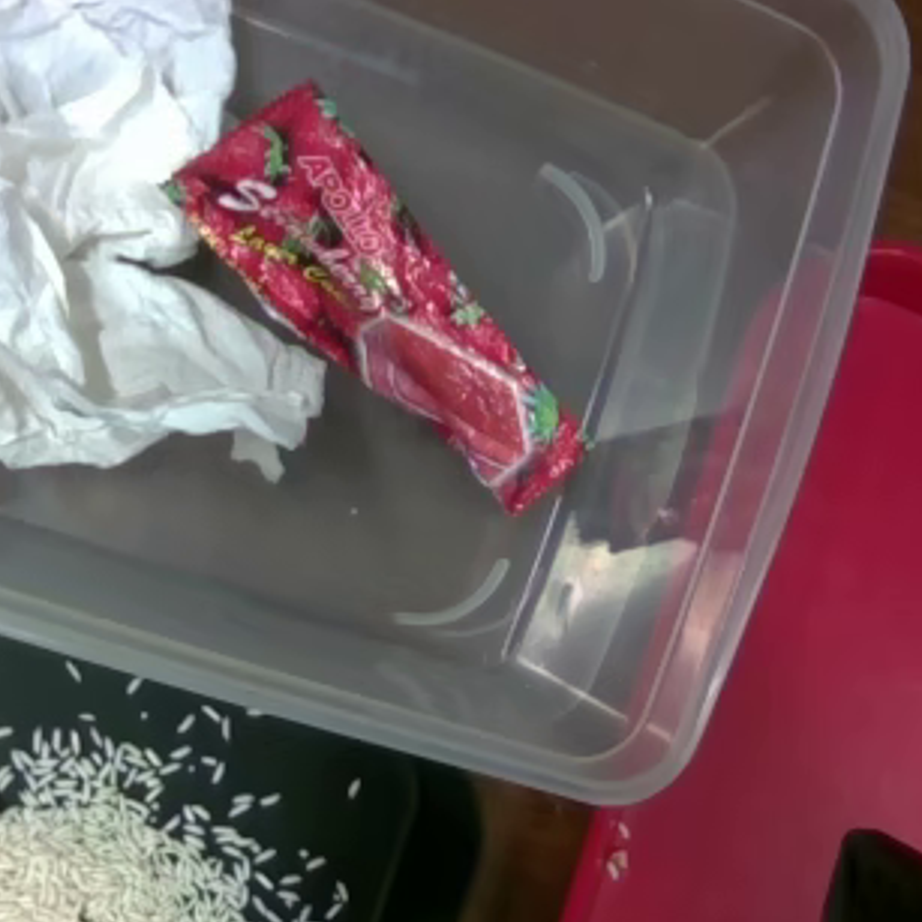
Input: Which direction, left or right as seen by the camera, moves the red wrapper horizontally farther from the rice?
Output: right
Input: Sweeping the gripper from the image's right edge toward its left edge, which object does it meet first, the red wrapper or the rice?
Output: the red wrapper
Input: Suppose the picture is shown in a mirror. Does the napkin at (46, 247) then appear on the left?
Output: no
